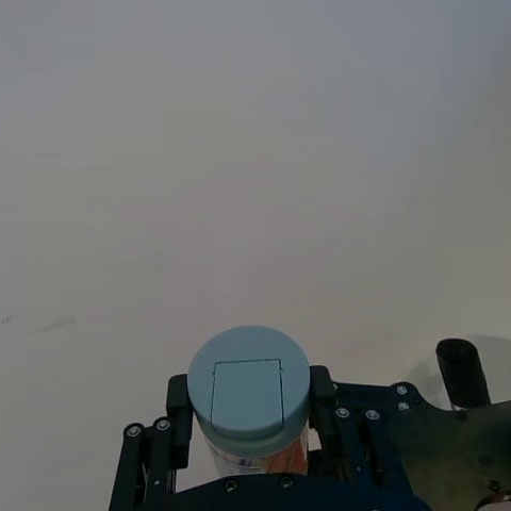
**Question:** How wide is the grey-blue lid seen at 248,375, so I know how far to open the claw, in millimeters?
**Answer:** Approx. 49 mm

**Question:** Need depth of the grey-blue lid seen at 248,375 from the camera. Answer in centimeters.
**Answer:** Approx. 17.8 cm

